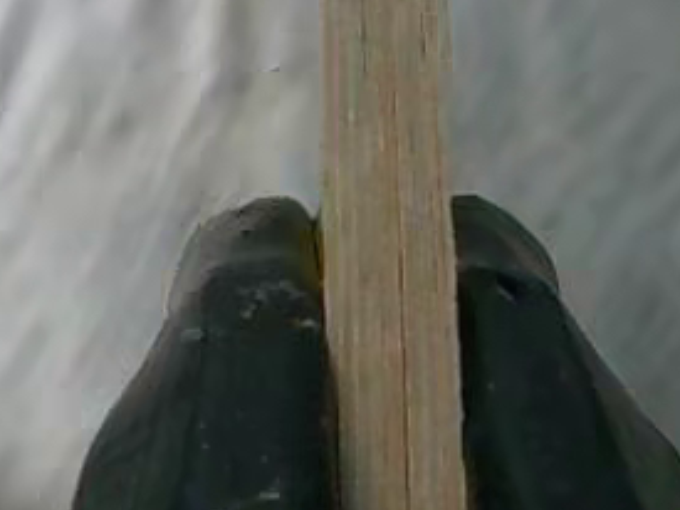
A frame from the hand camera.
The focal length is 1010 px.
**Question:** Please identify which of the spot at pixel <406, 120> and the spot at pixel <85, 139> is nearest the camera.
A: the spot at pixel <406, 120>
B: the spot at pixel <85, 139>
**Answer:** A

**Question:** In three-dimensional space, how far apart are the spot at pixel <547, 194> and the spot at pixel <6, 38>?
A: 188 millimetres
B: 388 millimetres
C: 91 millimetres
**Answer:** A

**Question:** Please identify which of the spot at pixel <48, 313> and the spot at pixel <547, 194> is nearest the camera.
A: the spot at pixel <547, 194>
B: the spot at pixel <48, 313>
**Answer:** B

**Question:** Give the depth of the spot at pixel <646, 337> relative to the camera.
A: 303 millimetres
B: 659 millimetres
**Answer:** A

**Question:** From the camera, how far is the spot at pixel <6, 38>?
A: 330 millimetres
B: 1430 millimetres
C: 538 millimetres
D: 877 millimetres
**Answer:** A

